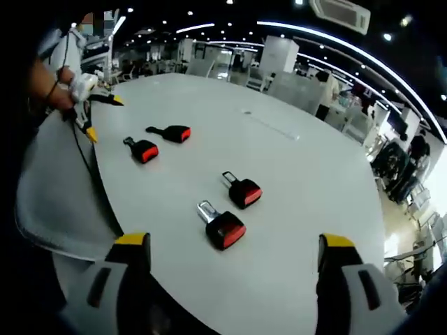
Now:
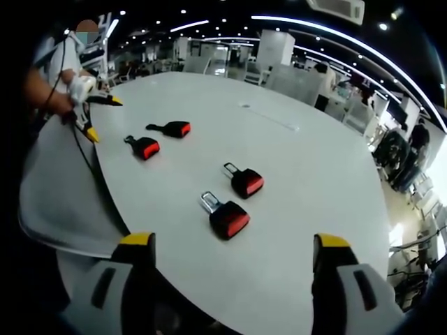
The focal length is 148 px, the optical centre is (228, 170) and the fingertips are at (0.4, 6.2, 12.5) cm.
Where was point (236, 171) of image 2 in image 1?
[234, 180]
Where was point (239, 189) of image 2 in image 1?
[237, 199]
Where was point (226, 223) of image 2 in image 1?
[222, 234]
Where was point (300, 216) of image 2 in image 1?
[296, 227]
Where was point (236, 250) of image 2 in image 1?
[231, 260]
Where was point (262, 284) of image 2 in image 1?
[256, 294]
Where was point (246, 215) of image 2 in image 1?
[242, 226]
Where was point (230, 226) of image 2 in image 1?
[226, 237]
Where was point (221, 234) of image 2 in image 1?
[216, 245]
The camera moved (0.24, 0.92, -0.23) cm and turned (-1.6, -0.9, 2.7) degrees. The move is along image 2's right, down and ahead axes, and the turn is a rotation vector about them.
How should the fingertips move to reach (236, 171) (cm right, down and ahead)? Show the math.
Match in image 1: (234, 180)
Lens distortion: small
Without the rotation = (234, 180) rotated by (1.6, 0.9, -2.7) degrees = (237, 176)
Parallax in y = 176 − 171 = 5 px, too small to triangulate
Depth by eye ≈ 30.0 cm
Right of the camera = (x − centre x) × depth ÷ focal length = (236 − 228) × 30.0 ÷ 148 = 1.6 cm
Down from the camera = (y − centre y) × depth ÷ focal length = (171 − 170) × 30.0 ÷ 148 = 0.2 cm
Offset = (right, down, depth) − fingertips = (1.6, 0.2, 30.0) − (0.4, 6.2, 12.5) = (1.2, -6.0, 17.5) cm
Between the fingers? no
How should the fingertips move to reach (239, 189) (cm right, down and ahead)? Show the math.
Match in image 1: (237, 199)
Lens distortion: small
Without the rotation = (237, 199) rotated by (1.6, 0.9, -2.7) degrees = (241, 194)
Parallax in y = 194 − 189 = 5 px, too small to triangulate
Depth by eye ≈ 26.4 cm
Right of the camera = (x − centre x) × depth ÷ focal length = (239 − 228) × 26.4 ÷ 148 = 2.0 cm
Down from the camera = (y − centre y) × depth ÷ focal length = (189 − 170) × 26.4 ÷ 148 = 3.4 cm
Offset = (right, down, depth) − fingertips = (2.0, 3.4, 26.4) − (0.4, 6.2, 12.5) = (1.6, -2.8, 13.9) cm
Between the fingers? no
